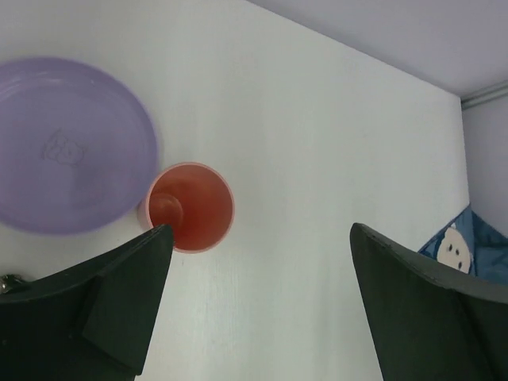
Query: If you had to point to where the purple bowl near (78, 143) isn't, would you point left or right of centre?
Result: right
Query: As the wrist camera sees it, which direction, right or left, brings the gripper toward contact with the cup?
Result: left
